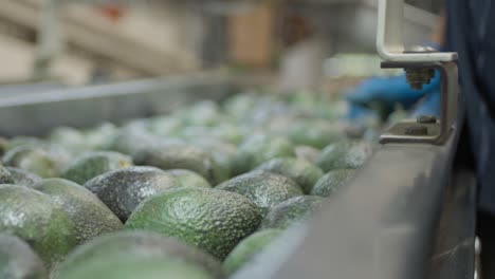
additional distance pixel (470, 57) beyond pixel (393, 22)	0.32 m.
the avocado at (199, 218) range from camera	0.72 m.
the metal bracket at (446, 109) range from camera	0.81 m.
